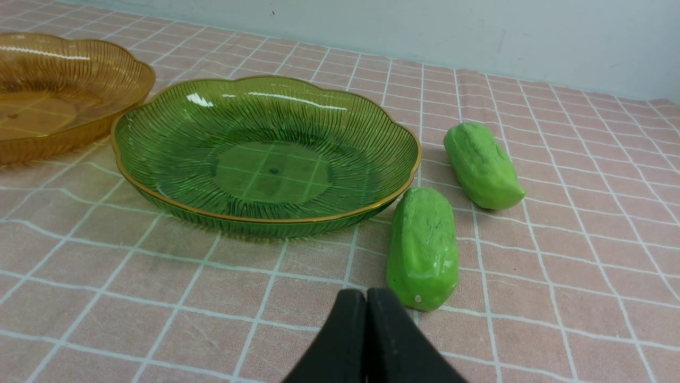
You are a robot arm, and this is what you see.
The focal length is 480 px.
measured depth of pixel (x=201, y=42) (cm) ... 68.8
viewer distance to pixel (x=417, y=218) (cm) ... 32.5
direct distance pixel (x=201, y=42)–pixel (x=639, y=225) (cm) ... 58.9
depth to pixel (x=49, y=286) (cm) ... 29.2
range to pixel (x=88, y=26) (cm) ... 68.5
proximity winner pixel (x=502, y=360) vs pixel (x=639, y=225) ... pixel (x=502, y=360)
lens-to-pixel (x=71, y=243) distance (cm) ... 32.5
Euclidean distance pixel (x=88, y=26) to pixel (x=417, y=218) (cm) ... 60.7
